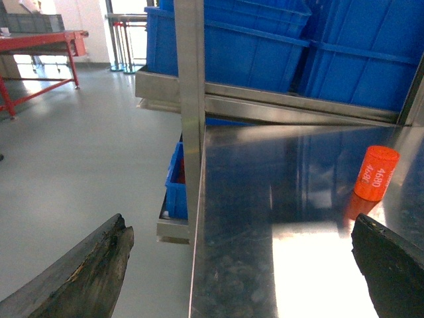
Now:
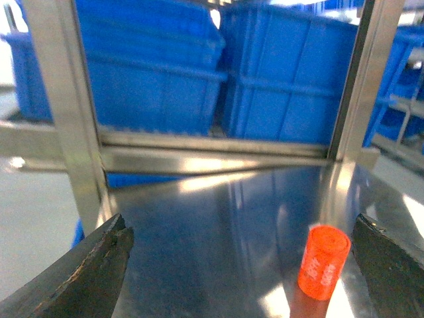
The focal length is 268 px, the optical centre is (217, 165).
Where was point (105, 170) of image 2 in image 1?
[206, 112]
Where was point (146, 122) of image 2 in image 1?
[237, 80]
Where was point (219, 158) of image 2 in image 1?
[295, 112]
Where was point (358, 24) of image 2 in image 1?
out of view
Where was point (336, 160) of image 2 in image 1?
[406, 125]
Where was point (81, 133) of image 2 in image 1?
[195, 80]
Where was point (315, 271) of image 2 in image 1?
[368, 175]
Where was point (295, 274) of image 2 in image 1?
[353, 186]
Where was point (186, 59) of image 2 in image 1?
[276, 27]
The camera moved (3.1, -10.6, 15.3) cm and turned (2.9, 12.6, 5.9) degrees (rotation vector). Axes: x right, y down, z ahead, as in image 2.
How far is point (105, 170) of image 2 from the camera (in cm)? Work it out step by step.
Same point in image 1: (206, 112)
Lens distortion: small
Corrected for the turn = (206, 112) rotated by (-2.9, -12.6, -5.9) degrees = (141, 129)
Parallax in y = 129 - 170 = -41 px
Pixels from centre = 129 - 165 = -36 px
Depth = (focal length × move down - pixels from centre × move ahead) / parallax = (268 × (-10.6) - (-36) × 15.3) / (-41) = (-2840.8 - (-550.8)) / (-41) = -2290 / (-41) = 55.9 cm
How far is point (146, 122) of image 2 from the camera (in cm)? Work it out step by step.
Same point in image 1: (237, 80)
Lens distortion: small
Corrected for the turn = (237, 80) rotated by (-2.9, -12.6, -5.9) degrees = (170, 95)
Parallax in y = 95 - 122 = -27 px
Pixels from centre = 95 - 165 = -70 px
Depth = (focal length × move down - pixels from centre × move ahead) / parallax = (268 × (-10.6) - (-70) × 15.3) / (-27) = (-2840.8 - (-1071)) / (-27) = -1769.8 / (-27) = 65.5 cm
